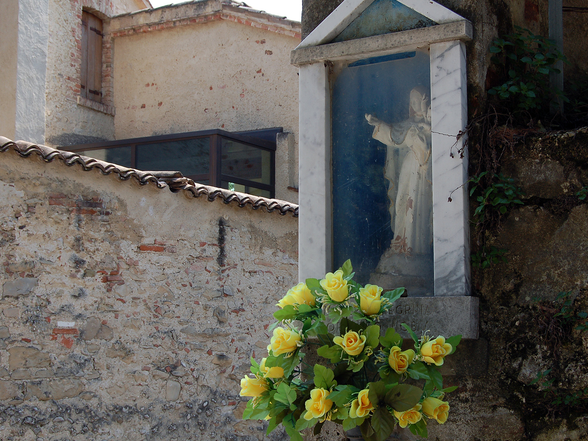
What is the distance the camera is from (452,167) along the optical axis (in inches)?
113

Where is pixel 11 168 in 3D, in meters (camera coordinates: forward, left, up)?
(5.04, 2.20, 0.40)

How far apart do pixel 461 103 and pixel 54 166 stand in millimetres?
3563

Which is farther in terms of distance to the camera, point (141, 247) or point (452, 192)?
point (141, 247)

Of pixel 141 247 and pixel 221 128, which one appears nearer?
pixel 141 247

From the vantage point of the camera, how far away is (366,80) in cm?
319

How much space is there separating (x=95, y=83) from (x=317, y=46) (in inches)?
316

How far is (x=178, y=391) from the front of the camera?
18.6 ft

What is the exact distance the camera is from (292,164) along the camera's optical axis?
9100mm

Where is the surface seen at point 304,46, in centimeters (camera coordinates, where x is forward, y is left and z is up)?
(322, -5, 88)

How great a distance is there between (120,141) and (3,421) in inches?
204

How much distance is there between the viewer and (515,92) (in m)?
2.99

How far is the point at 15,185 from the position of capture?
5.05 metres

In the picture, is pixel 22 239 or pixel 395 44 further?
pixel 22 239

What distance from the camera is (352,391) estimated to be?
2.29m

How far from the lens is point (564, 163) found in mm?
2822

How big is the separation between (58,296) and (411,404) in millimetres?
3746

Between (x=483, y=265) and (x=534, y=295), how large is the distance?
0.82 feet

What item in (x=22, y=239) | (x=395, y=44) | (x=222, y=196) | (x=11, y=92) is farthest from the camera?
(x=11, y=92)

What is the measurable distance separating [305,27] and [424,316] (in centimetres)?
170

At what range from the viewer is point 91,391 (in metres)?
5.20

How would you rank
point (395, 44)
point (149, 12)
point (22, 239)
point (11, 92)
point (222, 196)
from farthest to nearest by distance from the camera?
1. point (149, 12)
2. point (11, 92)
3. point (222, 196)
4. point (22, 239)
5. point (395, 44)

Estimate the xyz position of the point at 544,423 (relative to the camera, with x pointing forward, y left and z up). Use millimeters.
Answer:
(2677, -1053, -854)
